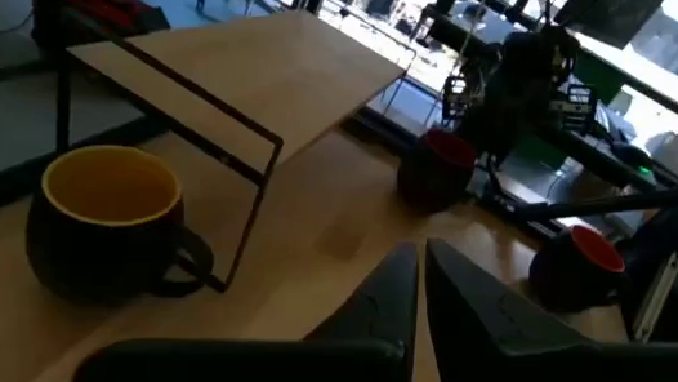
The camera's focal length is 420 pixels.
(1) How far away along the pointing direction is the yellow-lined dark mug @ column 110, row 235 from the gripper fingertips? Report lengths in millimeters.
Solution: 152 mm
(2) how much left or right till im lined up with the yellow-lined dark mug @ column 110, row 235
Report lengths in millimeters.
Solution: left by 191 mm
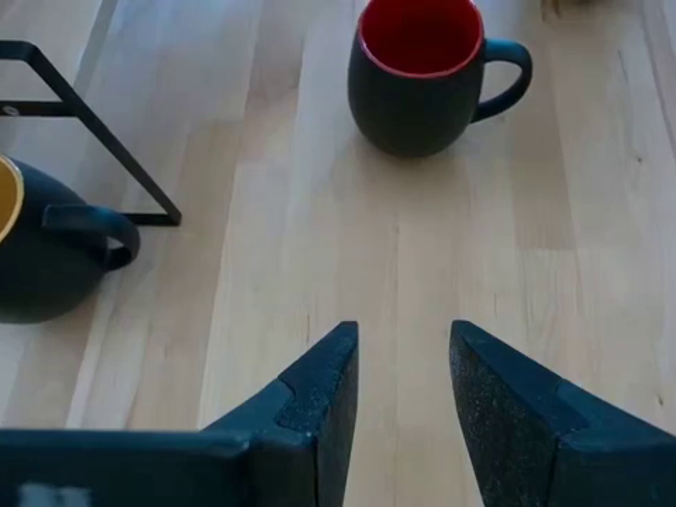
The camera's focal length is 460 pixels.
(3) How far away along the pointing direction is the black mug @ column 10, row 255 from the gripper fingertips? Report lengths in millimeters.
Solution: 150 mm
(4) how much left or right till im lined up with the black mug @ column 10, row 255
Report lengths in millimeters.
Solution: left by 214 mm
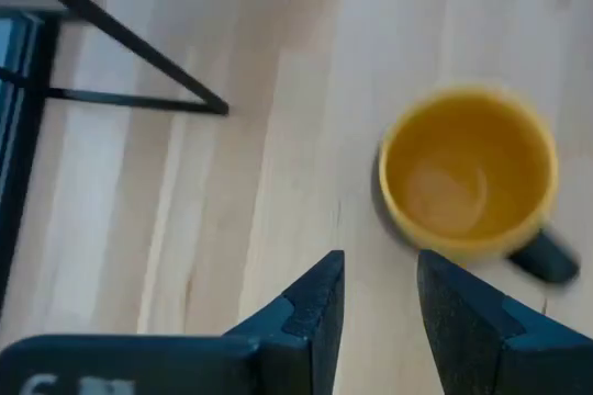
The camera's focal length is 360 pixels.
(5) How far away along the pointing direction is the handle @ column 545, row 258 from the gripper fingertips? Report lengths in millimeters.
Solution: 133 mm
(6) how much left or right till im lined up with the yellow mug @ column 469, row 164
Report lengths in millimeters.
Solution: right by 81 mm
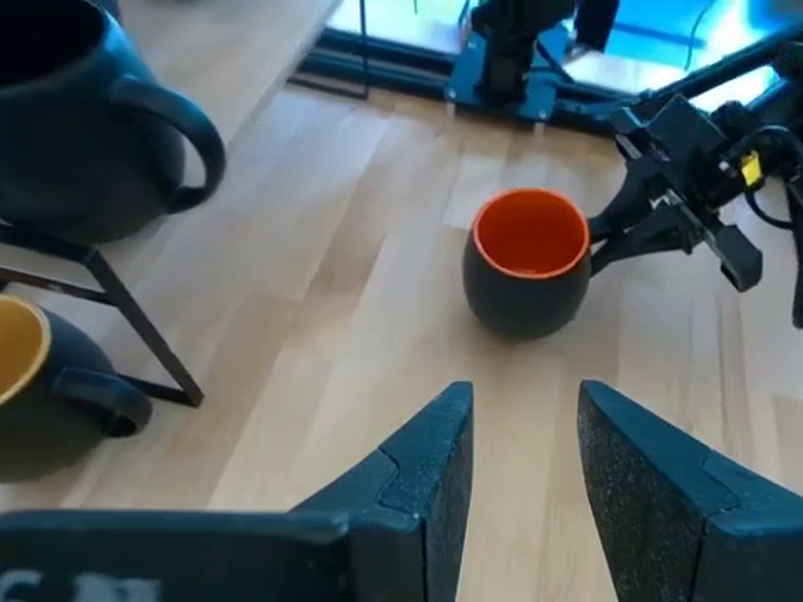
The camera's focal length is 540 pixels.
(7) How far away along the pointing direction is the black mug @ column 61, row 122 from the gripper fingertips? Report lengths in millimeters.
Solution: 153 mm
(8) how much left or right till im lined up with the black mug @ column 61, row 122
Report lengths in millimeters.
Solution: left by 193 mm
